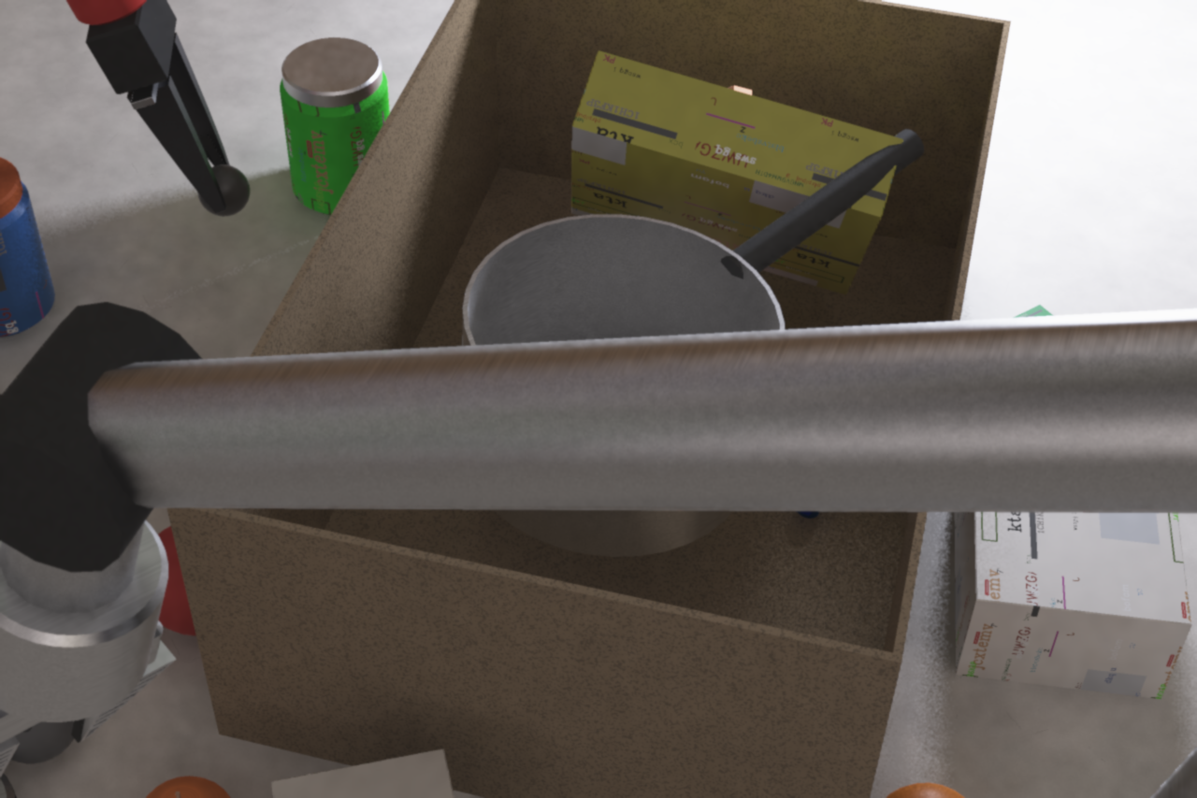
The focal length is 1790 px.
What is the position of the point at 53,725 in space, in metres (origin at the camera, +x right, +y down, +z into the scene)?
(-0.328, 0.197, 1.076)

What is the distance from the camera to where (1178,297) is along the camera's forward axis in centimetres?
143.2

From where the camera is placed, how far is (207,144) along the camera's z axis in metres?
1.368

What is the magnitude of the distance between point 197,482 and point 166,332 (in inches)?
2.86

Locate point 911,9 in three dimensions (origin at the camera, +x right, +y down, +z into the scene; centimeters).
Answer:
(23.1, -28.8, 132.2)

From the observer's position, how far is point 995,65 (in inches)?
52.00

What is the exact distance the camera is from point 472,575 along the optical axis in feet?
3.092

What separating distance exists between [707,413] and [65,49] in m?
1.327

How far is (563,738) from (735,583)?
0.748 feet

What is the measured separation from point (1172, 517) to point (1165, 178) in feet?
1.569

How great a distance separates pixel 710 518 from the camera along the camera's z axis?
1124mm

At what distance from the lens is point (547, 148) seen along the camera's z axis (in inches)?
59.05

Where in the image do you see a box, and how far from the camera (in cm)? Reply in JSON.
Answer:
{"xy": [720, 164], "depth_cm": 120.7}

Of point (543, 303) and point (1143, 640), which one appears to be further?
point (543, 303)

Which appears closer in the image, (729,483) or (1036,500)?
(1036,500)

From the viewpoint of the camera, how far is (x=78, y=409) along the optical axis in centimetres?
58.0

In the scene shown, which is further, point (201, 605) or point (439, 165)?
point (439, 165)

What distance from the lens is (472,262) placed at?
144.1cm
